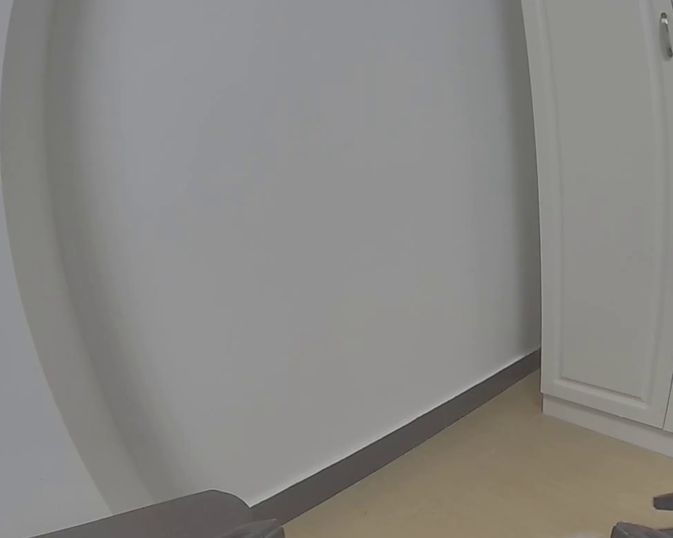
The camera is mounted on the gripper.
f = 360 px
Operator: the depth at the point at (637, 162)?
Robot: 63 centimeters.
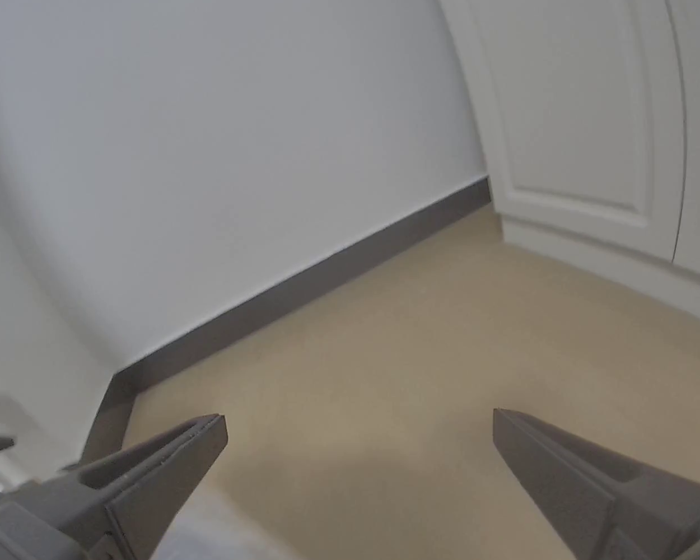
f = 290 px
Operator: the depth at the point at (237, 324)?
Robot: 71 centimeters.
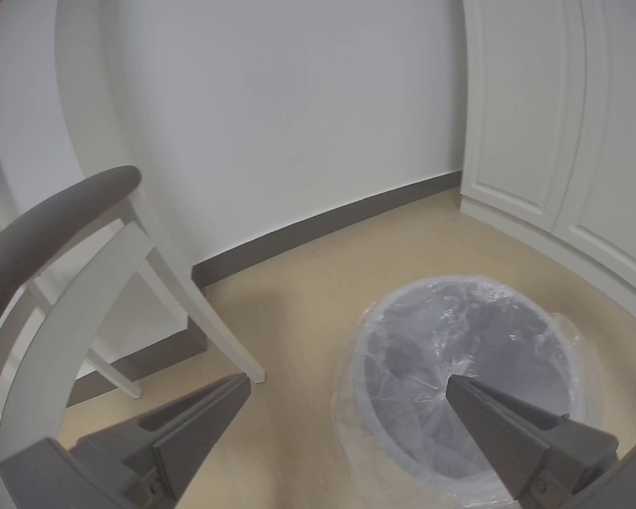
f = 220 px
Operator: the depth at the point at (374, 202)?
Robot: 88 centimeters.
